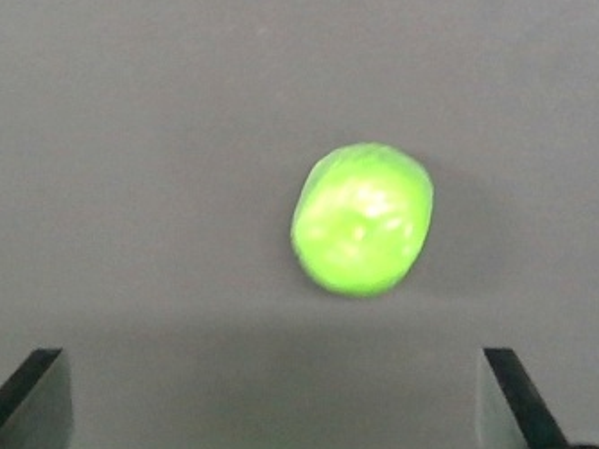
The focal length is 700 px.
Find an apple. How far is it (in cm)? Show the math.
Position in the image: (359, 218)
Endpoints: (337, 294), (386, 145)
Apparent span = √((386 − 337)² + (294 − 145)²) = 157 px
Physical span ≈ 7.5 cm
Depth = focal length × physical span ÷ apparent span = 700 × 7.5 ÷ 157 = 33.4 cm
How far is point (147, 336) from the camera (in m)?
0.407
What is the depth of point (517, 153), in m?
0.370
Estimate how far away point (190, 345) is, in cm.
40.4
